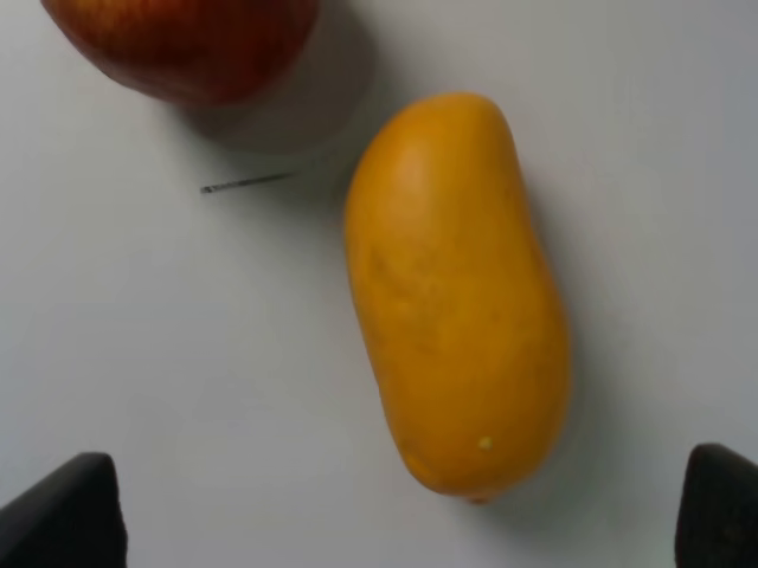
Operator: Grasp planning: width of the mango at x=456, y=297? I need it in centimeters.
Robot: 6.0 centimeters
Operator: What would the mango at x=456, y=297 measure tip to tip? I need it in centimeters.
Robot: 11.8 centimeters
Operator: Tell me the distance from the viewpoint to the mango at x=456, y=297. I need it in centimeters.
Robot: 20.4 centimeters
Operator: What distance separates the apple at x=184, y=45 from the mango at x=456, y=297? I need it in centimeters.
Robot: 10.0 centimeters
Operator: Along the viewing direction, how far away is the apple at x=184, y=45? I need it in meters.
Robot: 0.193 meters
